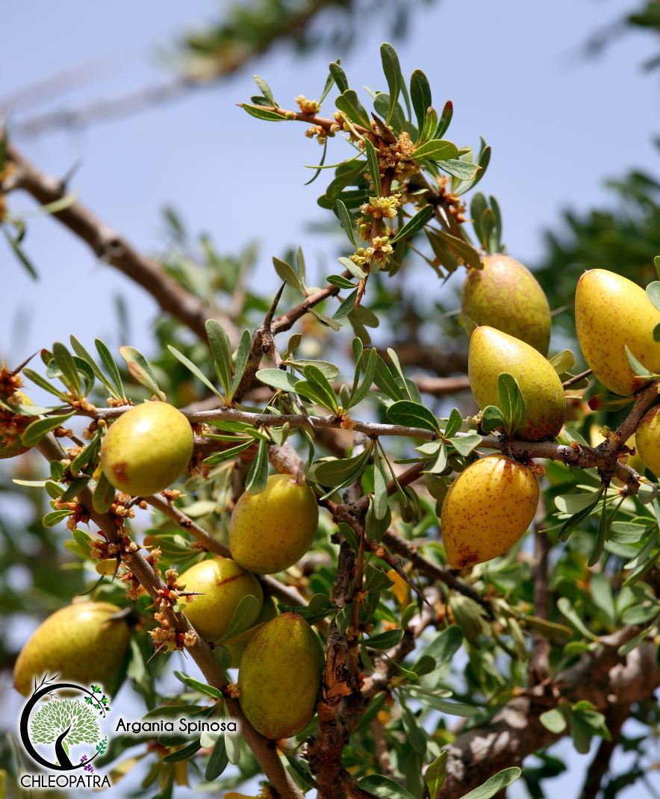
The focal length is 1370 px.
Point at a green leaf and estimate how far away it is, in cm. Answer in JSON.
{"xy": [391, 76], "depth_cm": 34.0}
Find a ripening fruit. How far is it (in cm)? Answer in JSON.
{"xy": [281, 676], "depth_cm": 32.8}
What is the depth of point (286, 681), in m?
0.33
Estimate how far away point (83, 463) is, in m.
0.31
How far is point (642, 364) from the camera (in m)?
0.32
